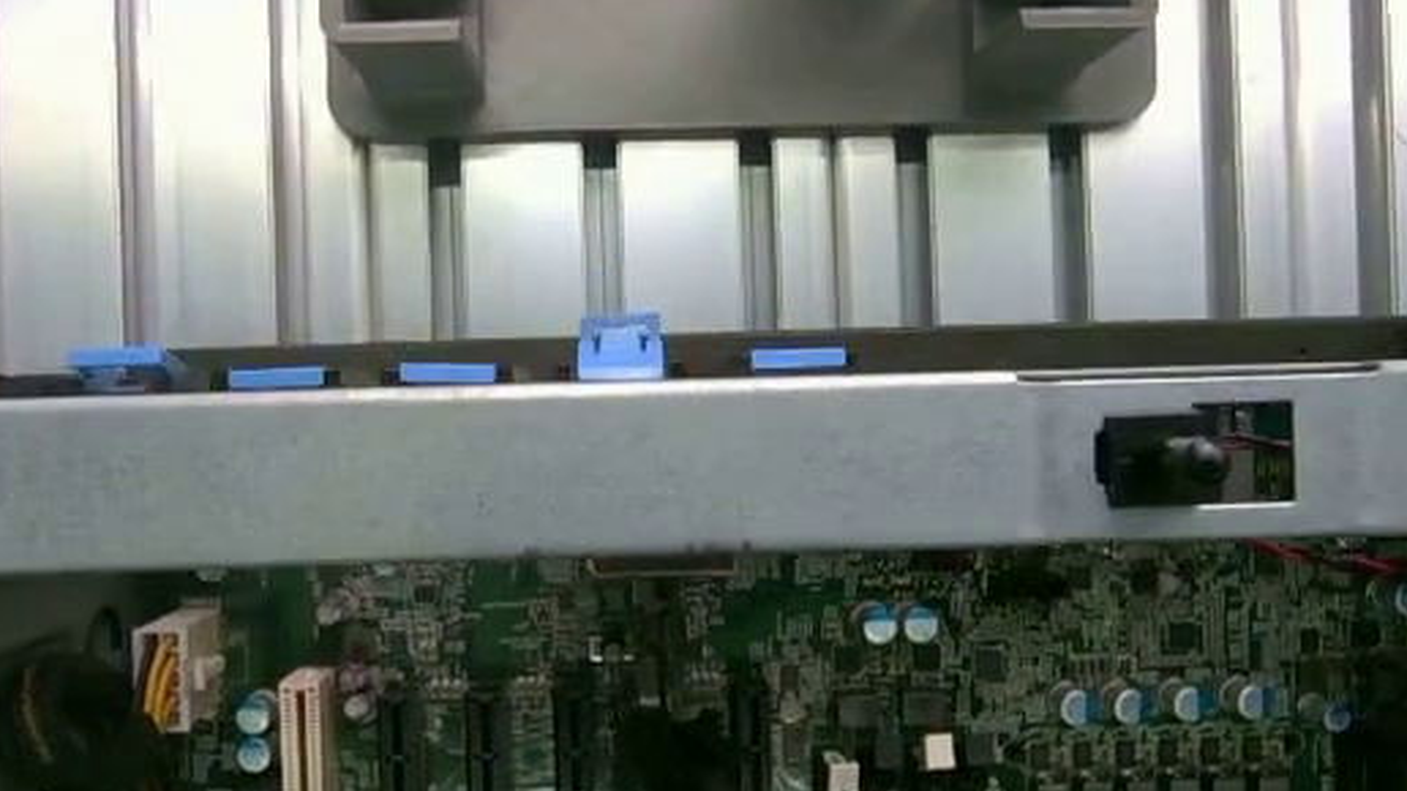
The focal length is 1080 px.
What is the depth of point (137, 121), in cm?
27.1
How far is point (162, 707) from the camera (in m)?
0.224
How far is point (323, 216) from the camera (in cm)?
27.2
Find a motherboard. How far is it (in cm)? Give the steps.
Position in the image: (1111, 713)
Edges: (178, 745), (1340, 734)
Span in the image = sqrt((1340 - 178)**2 + (745 - 734)**2) = 1162 px
Actual span ~ 27.4 cm
Depth = focal length * actual span / span in the image = 1080 * 27.4 / 1162 = 25.5 cm
